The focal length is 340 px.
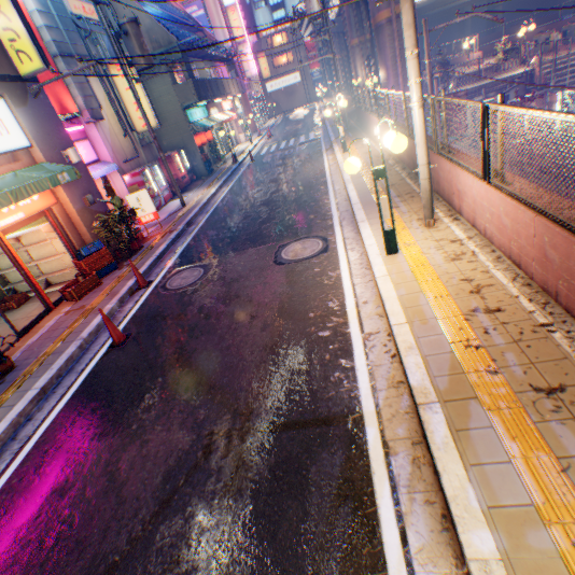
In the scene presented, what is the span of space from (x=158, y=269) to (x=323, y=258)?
5327mm

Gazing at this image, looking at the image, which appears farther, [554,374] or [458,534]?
[554,374]

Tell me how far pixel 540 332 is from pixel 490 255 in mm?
1884

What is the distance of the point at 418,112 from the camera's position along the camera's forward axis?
6075 millimetres

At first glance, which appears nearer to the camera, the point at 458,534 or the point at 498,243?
the point at 458,534

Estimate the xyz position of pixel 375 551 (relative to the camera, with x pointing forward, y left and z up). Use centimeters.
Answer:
(298, -72, -220)

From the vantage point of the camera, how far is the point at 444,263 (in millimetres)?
5918

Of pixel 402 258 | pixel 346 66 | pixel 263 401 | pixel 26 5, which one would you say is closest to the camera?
pixel 263 401

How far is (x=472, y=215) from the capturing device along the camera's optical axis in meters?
6.48

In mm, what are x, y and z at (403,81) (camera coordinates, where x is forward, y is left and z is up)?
(18441, -6192, 11106)

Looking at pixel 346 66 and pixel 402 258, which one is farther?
pixel 346 66

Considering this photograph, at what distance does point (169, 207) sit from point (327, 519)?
16.4 m

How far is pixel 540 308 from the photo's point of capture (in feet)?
14.6

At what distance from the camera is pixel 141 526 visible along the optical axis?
3.70m

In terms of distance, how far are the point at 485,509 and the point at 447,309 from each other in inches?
103

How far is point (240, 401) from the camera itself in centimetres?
483

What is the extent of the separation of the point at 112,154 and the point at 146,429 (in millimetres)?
14918

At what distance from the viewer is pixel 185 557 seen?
3327 mm

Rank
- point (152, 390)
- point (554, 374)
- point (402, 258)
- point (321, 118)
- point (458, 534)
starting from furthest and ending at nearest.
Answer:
1. point (321, 118)
2. point (402, 258)
3. point (152, 390)
4. point (554, 374)
5. point (458, 534)

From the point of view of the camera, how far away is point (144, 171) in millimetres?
16599

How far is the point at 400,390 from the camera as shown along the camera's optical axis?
4.24m

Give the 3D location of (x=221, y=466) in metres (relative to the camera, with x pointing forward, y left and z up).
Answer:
(4.04, 0.78, -2.07)

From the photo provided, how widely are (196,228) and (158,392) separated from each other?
8.61 meters
